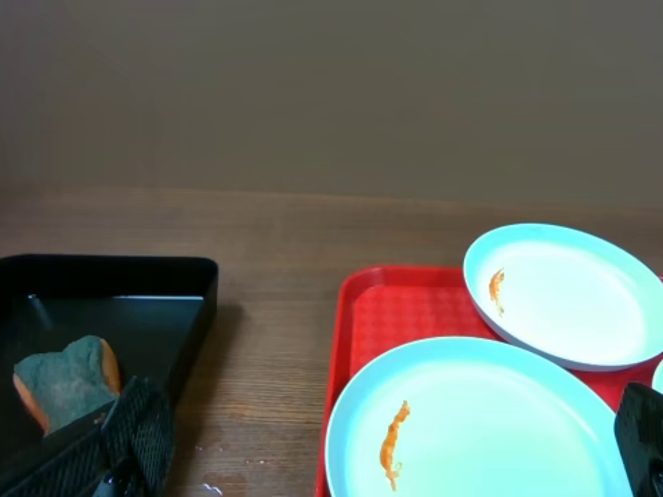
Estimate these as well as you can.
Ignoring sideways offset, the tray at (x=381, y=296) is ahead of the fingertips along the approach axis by 28.8 centimetres.
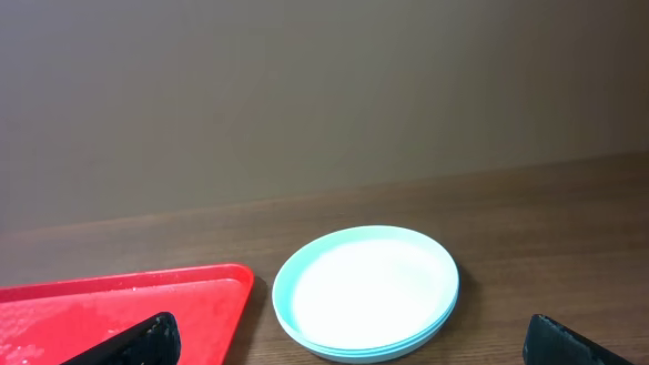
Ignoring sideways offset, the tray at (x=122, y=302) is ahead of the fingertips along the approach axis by 25.8 centimetres.
